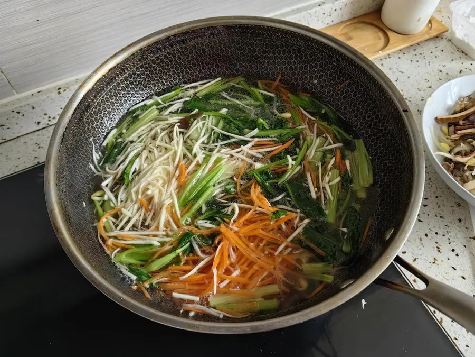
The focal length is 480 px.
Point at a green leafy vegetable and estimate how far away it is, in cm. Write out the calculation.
Position in the image: (243, 298)
Opposite edges: (209, 302), (278, 289)
Apparent size = sqrt((278 - 209)^2 + (302 - 289)^2) = 70 px
Actual size ≈ 6.5 cm
Distance from the camera = focal length * actual size / apparent size = 480 * 6.5 / 70 = 44.6 cm
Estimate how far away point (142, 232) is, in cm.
47.3
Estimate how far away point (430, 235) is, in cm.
50.1
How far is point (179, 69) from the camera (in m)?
0.55
